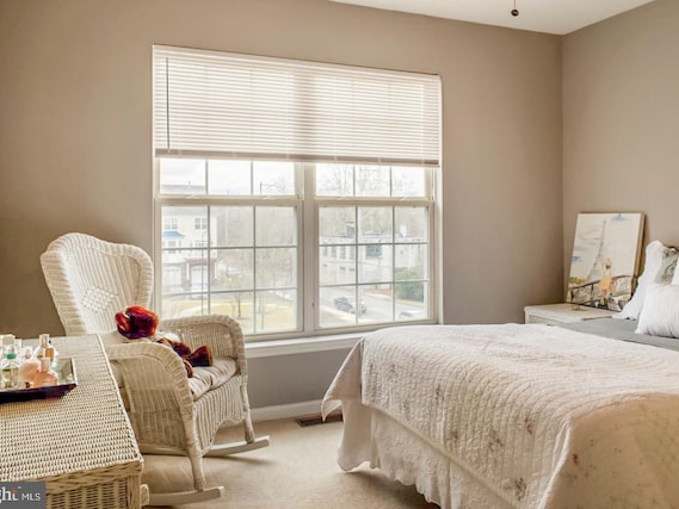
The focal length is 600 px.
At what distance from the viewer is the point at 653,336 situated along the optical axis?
2.78m

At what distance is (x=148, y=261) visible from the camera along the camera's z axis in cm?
313

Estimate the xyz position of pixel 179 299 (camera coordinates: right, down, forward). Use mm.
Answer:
(-939, 266, 3509)

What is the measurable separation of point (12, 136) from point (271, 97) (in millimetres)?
1409

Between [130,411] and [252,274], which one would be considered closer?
[130,411]

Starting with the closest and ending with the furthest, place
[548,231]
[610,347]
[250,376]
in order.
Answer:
[610,347] → [250,376] → [548,231]

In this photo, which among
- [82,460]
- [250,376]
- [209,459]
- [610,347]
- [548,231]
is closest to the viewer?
[82,460]

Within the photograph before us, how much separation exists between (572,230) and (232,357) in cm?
271

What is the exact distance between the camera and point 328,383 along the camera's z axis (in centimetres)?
379

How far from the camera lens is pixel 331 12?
370 centimetres

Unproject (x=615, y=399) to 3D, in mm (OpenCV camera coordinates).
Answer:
(777, 410, 1673)

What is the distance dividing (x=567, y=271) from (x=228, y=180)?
2.57 m

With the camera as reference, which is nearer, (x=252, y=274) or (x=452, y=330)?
(x=452, y=330)

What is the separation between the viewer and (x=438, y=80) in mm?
4018

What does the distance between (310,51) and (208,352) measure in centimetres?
194

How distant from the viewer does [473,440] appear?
1.96 m

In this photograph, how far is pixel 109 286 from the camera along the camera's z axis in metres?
3.04

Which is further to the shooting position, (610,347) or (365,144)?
(365,144)

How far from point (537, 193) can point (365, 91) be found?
1.51 meters

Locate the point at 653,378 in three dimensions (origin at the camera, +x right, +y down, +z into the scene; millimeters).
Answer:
(1016, 402, 1920)

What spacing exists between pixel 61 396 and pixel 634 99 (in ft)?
12.4

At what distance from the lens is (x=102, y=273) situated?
3027mm

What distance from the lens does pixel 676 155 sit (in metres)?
3.58
